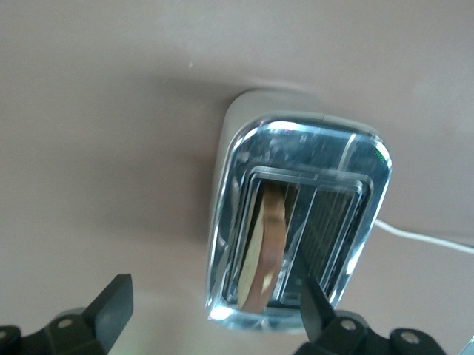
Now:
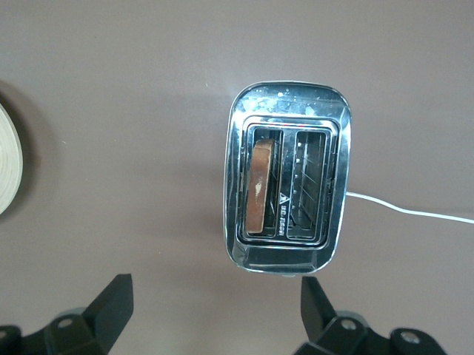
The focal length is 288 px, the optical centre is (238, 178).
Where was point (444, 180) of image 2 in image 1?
[448, 203]
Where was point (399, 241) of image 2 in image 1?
[386, 258]
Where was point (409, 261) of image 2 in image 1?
[391, 276]
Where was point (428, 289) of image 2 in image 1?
[402, 300]
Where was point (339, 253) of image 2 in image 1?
hidden
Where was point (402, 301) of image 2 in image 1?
[375, 309]
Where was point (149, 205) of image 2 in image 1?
[111, 207]
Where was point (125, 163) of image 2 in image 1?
[78, 155]
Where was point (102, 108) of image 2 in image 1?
[41, 80]
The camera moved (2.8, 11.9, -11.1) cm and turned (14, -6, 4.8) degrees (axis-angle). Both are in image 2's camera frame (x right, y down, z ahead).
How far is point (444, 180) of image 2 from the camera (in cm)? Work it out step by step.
Same point in image 1: (448, 203)
Lens distortion: small
Without the rotation = (448, 203) rotated by (-14, 6, -4.8) degrees = (515, 261)
Parallax in y = 261 - 180 = 81 px
Pixels from centre = 261 - 178 = 83 px
Depth = (focal length * move down - pixels from centre * move ahead) / parallax = (288 * 11.9 - 83 * (-11.1)) / 81 = (3427.2 - (-921.3)) / 81 = 4348.5 / 81 = 53.7 cm
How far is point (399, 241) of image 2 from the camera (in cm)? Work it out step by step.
Same point in image 1: (386, 258)
Lens distortion: small
Without the rotation = (386, 258) rotated by (-14, 6, -4.8) degrees = (456, 333)
Parallax in y = 333 - 241 = 92 px
Pixels from centre = 333 - 178 = 155 px
Depth = (focal length * move down - pixels from centre * move ahead) / parallax = (288 * 11.9 - 155 * (-11.1)) / 92 = (3427.2 - (-1720.5)) / 92 = 5147.7 / 92 = 56.0 cm
